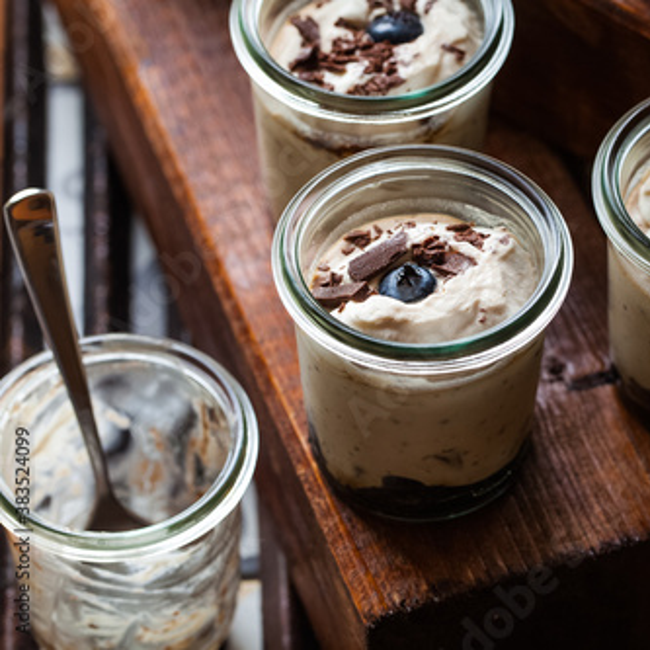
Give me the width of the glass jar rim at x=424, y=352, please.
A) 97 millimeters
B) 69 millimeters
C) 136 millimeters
B)
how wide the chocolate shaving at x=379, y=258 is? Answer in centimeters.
0.6 centimeters
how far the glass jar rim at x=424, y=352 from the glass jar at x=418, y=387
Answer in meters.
0.017 meters
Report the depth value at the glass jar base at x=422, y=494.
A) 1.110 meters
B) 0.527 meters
B)
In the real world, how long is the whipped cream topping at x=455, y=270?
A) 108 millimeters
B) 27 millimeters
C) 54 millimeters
C)
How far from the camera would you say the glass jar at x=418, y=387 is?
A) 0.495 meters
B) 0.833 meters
A)
